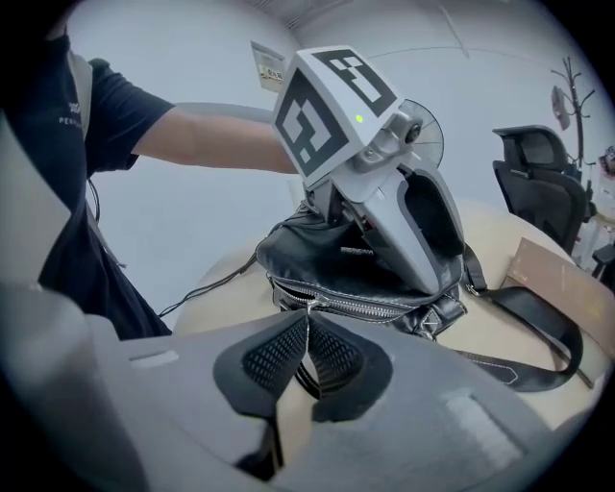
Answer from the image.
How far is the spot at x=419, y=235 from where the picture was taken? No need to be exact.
Approximately 11 cm.
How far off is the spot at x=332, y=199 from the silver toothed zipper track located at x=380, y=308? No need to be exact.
10 cm or so.
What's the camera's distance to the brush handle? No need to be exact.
I don't see the brush handle anywhere in the frame.
